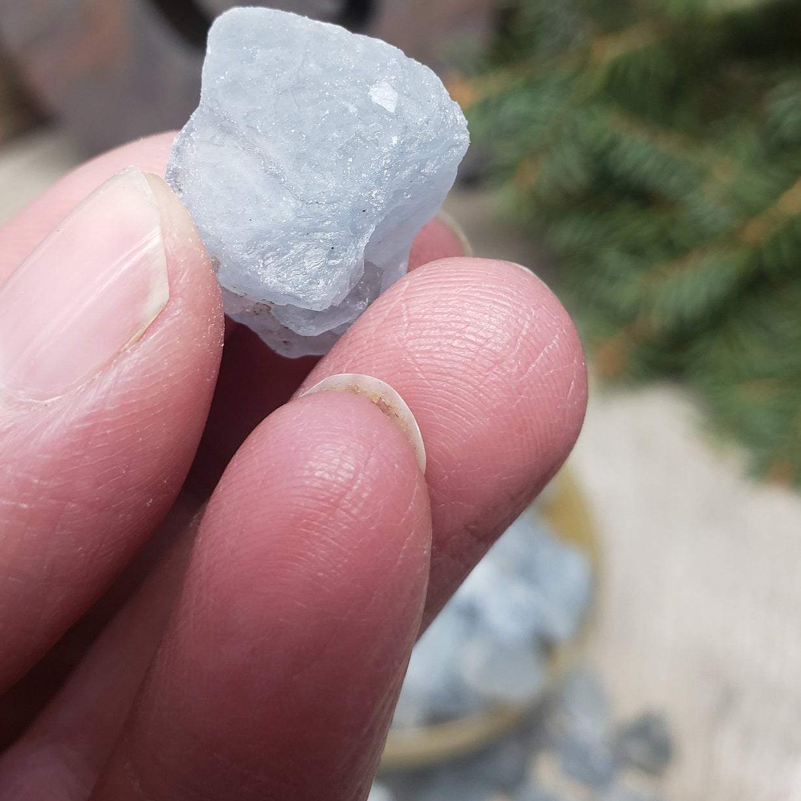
- How far is the raw mineral chunk from me, looking through this camera? In centimeters, please. Return JSON.
- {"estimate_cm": 10.3}
- How wide is the raw mineral chunk, so I know how far to open the claw? In centimeters, please. Return JSON.
- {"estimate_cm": 2.0}
